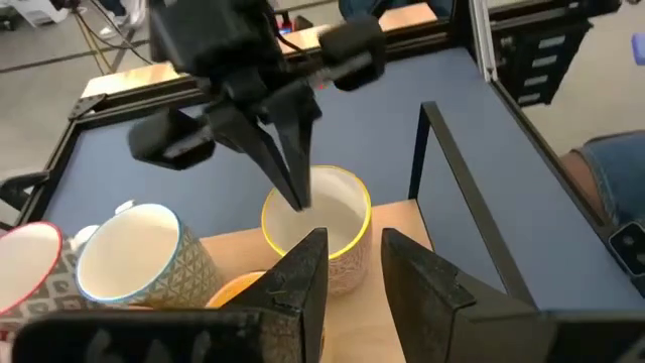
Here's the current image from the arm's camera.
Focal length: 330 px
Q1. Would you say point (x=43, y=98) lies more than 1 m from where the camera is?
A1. Yes.

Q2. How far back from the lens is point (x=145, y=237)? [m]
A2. About 0.254 m.

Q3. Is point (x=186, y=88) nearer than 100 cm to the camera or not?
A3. Yes.

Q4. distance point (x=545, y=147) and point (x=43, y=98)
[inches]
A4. About 119.5 in.

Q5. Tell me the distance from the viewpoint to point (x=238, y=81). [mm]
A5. About 216 mm.

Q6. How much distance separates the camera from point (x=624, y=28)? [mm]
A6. About 1616 mm.

